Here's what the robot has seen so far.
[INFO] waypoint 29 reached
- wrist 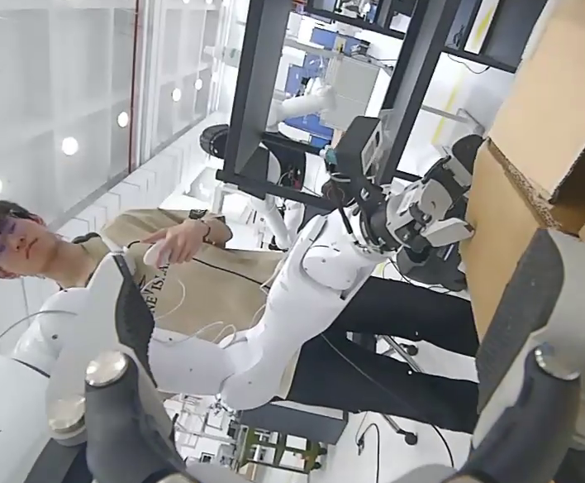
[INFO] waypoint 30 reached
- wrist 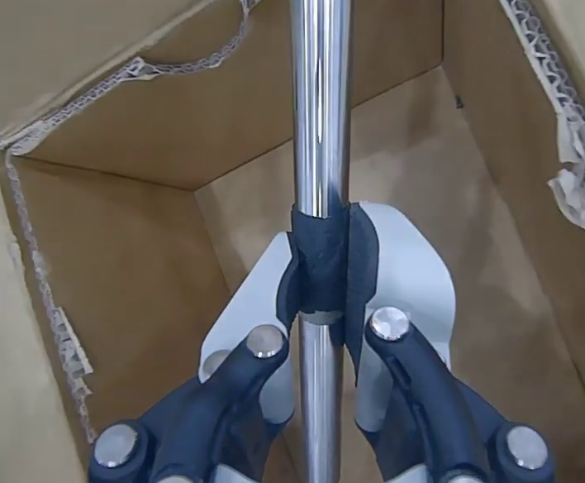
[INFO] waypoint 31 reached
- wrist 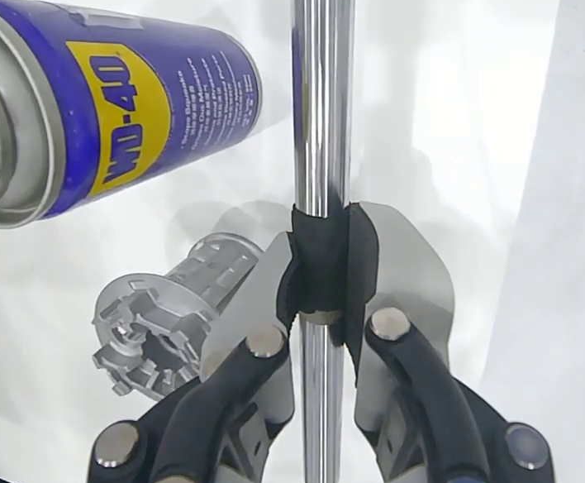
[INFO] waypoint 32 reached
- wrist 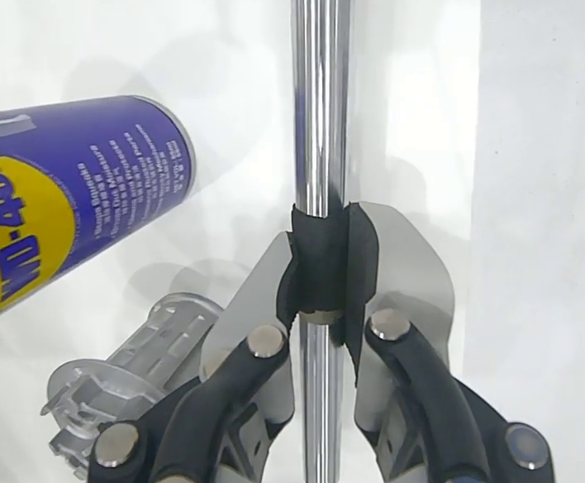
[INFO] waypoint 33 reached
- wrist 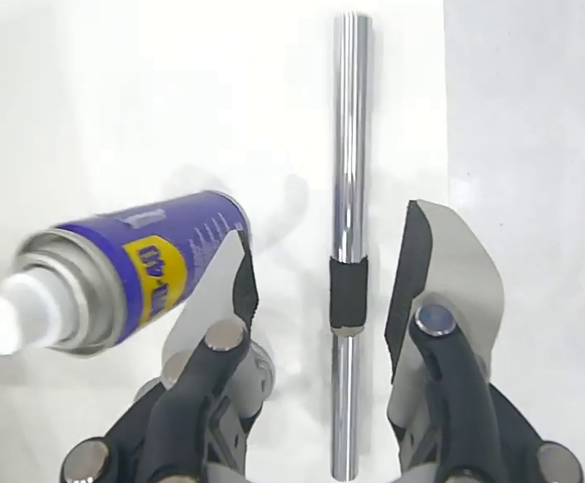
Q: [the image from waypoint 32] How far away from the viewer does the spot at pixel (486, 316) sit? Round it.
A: Its depth is about 76 centimetres.
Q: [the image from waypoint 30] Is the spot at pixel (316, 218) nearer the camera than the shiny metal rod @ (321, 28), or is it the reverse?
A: The shiny metal rod @ (321, 28) is in front.
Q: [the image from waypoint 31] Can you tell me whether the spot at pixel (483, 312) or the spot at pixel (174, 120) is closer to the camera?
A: It's the spot at pixel (174, 120).
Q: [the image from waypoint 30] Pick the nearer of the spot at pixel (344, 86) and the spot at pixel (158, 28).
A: That's the spot at pixel (344, 86).
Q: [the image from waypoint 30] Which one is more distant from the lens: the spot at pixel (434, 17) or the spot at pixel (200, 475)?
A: the spot at pixel (434, 17)
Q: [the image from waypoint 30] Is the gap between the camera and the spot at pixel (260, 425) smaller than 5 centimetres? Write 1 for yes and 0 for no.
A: 0
